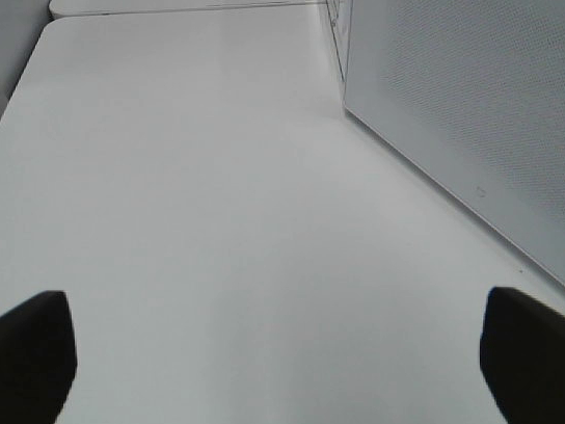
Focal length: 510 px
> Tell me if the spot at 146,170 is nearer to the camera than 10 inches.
nope
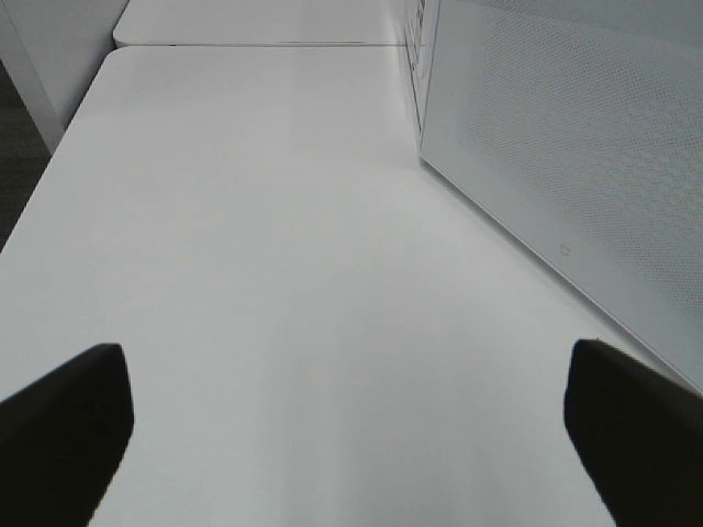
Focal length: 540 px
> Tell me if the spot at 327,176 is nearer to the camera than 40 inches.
yep
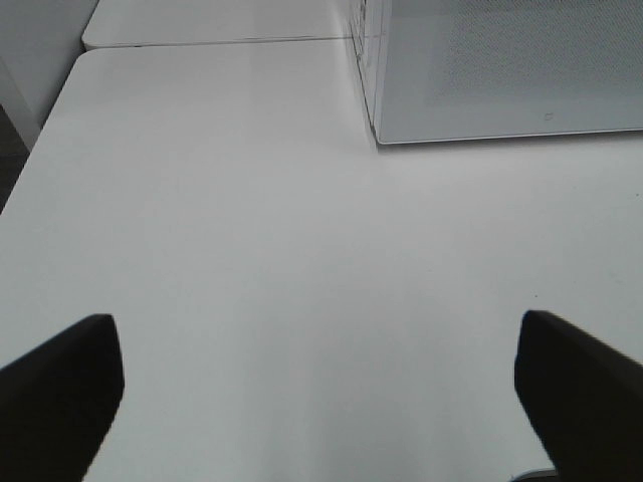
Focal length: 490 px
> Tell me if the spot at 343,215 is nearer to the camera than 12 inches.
nope
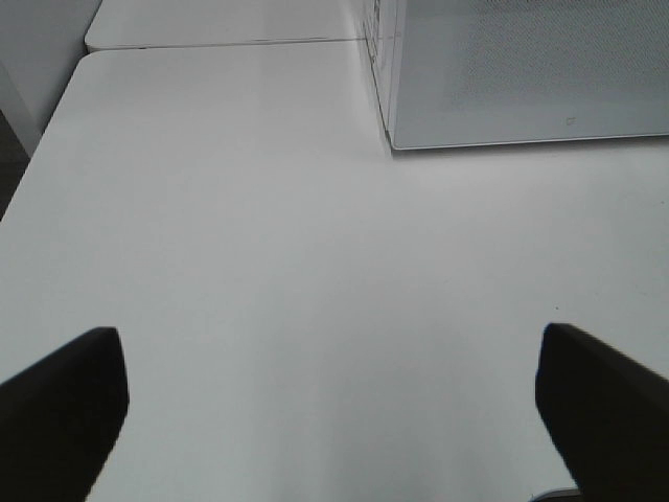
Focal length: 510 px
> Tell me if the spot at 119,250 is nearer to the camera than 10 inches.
nope
